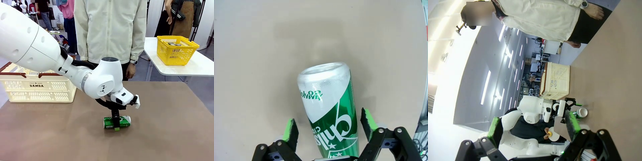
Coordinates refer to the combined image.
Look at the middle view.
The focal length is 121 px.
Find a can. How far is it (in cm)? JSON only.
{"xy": [329, 117], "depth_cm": 10.1}
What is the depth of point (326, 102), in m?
0.097
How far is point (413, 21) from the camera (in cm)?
13.6
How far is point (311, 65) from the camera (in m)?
0.141
